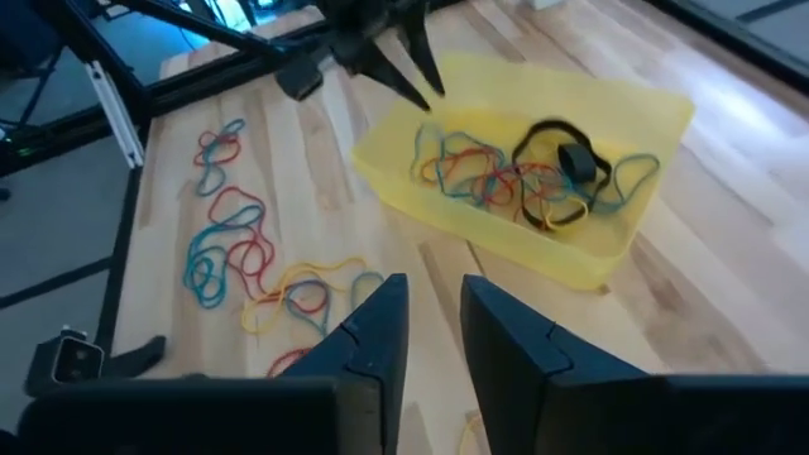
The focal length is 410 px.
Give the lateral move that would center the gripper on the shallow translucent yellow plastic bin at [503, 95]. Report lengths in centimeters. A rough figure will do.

right 10

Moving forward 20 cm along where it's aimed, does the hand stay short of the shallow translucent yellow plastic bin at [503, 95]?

yes

